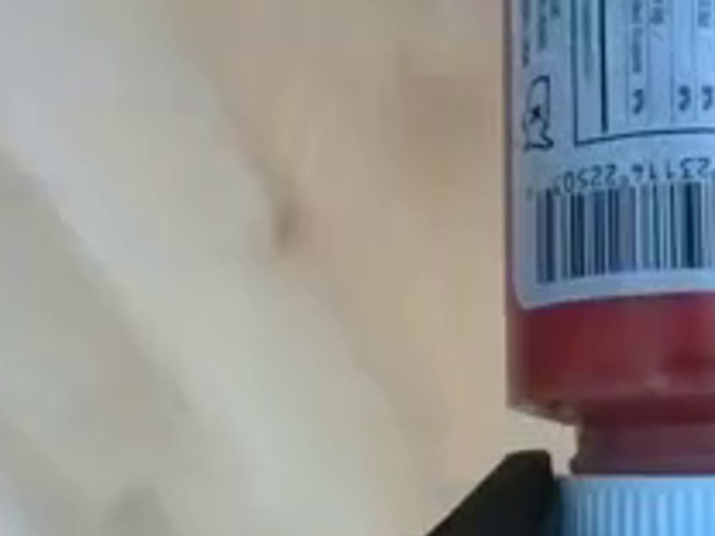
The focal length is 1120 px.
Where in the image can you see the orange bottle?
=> [685, 22]
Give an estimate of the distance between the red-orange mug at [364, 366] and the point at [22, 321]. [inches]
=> not in view
